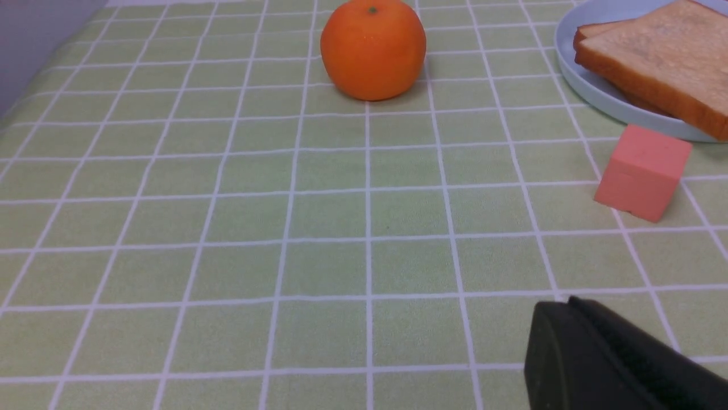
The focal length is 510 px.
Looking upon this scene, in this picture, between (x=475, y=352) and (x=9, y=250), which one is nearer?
(x=475, y=352)

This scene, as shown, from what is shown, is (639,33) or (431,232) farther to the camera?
(639,33)

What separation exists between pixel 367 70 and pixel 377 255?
0.445 feet

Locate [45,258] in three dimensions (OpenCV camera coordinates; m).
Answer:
(-0.177, 0.026, 0.283)

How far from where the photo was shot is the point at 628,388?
8.6cm

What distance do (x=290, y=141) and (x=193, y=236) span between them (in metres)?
0.098

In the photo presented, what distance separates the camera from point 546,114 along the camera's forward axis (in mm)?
367

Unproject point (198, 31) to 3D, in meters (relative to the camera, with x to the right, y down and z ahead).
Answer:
(-0.154, -0.163, 0.469)

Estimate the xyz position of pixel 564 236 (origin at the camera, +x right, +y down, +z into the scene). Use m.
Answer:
(0.110, 0.014, 0.287)

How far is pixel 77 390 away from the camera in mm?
229

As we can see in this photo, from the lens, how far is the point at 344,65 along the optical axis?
1.140ft

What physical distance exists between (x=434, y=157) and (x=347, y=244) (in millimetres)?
92

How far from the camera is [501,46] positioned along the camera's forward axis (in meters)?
0.436

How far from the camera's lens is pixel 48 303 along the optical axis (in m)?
0.262

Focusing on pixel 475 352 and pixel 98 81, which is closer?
pixel 475 352

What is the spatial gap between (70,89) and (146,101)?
0.068 m

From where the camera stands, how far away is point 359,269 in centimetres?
27.3

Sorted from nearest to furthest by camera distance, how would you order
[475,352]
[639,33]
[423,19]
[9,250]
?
1. [475,352]
2. [9,250]
3. [639,33]
4. [423,19]

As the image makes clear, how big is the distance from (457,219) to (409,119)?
0.333 feet

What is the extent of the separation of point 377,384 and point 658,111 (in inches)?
10.18

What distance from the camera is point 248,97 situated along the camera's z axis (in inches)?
15.39

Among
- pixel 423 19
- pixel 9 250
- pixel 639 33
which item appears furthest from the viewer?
pixel 423 19

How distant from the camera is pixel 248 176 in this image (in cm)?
32.7
